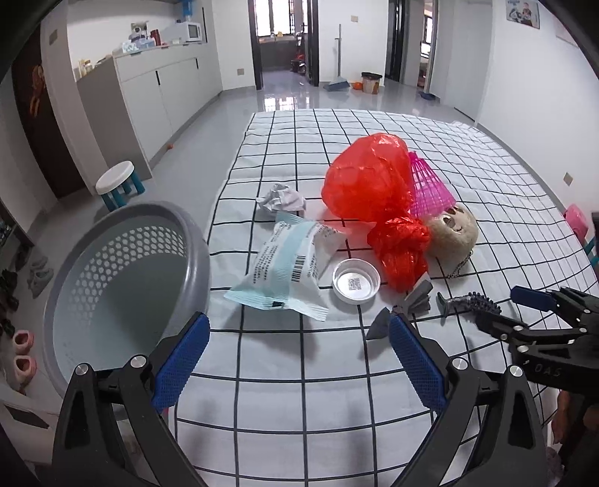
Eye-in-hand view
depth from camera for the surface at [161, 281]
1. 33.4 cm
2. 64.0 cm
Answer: 1
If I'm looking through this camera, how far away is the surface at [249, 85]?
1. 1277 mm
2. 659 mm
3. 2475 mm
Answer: 3
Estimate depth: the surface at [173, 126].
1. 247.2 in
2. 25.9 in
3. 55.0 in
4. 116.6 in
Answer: 3
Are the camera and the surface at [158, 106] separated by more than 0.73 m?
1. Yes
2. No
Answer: 1
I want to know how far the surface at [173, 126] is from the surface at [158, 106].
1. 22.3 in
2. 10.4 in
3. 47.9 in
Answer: 2
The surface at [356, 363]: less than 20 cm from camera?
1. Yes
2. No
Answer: 1
